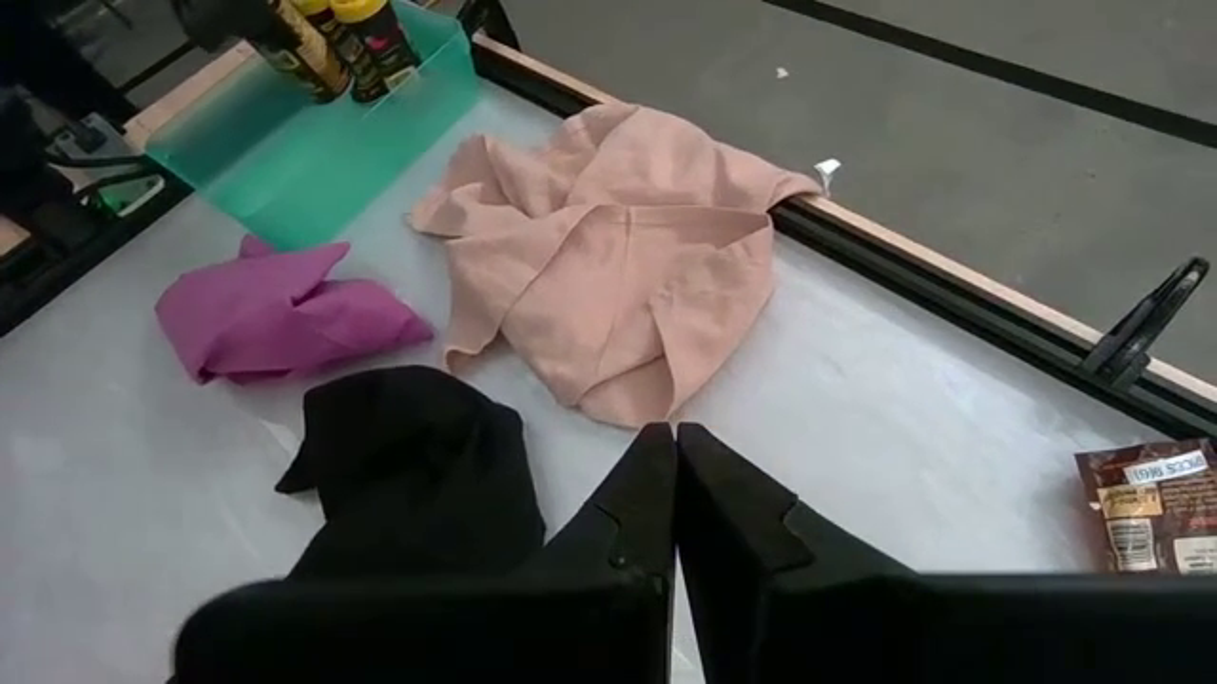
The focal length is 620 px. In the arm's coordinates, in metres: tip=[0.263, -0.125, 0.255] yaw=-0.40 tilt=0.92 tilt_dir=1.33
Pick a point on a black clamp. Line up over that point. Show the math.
Black clamp: at (1117, 360)
Where the gripper would land: (737, 627)
Gap right in the picture ≈ 0.220 m
Gap up in the picture ≈ 0.127 m
Picture right, in the arm's axes = (cos(yaw), sin(yaw)) = (cos(-0.40), sin(-0.40)) = (0.921, -0.389)
Picture up, in the arm's axes = (-sin(yaw), cos(yaw)) = (0.389, 0.921)
Move = gap right * picture right + gap up * picture up = 0.220 * (0.921, -0.389) + 0.127 * (0.389, 0.921) = (0.252, 0.031) m
Target = tip + move = (0.263, -0.125) + (0.252, 0.031) = (0.515, -0.094) m
Length of the move = sqrt(0.252^2 + 0.031^2) = 0.254 m
Already lined up (within 0.02 m)? 0.254 >= 0.02, so no
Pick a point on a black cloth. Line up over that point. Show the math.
Black cloth: at (411, 458)
Where the gripper would land: (737, 627)
Gap right in the picture ≈ -0.180 m
Gap up in the picture ≈ 0.089 m
Picture right, in the arm's axes = (cos(yaw), sin(yaw)) = (cos(-0.40), sin(-0.40)) = (0.921, -0.389)
Picture up, in the arm's axes = (-sin(yaw), cos(yaw)) = (0.389, 0.921)
Move = gap right * picture right + gap up * picture up = -0.180 * (0.921, -0.389) + 0.089 * (0.389, 0.921) = (-0.131, 0.152) m
Target = tip + move = (0.263, -0.125) + (-0.131, 0.152) = (0.132, 0.027) m
Length of the move = sqrt((-0.131)^2 + 0.152^2) = 0.201 m
Already lined up (within 0.02 m)? 0.201 >= 0.02, so no
